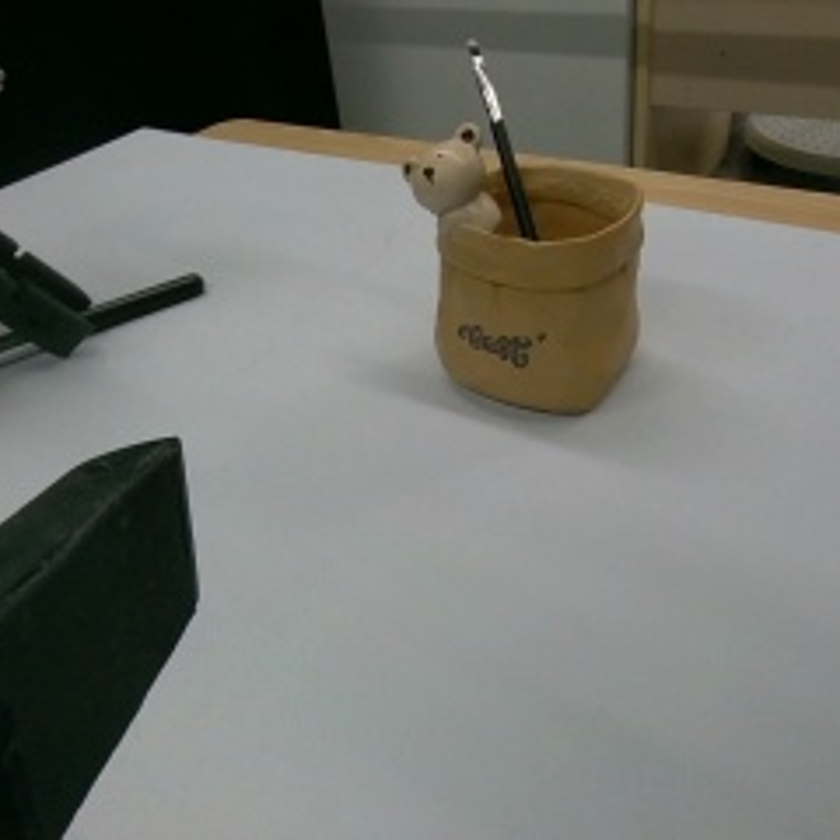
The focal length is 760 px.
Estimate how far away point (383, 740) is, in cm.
20.6
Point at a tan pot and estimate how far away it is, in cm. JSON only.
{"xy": [540, 316], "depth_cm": 27.7}
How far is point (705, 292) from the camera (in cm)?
36.8
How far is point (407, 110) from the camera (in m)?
1.743
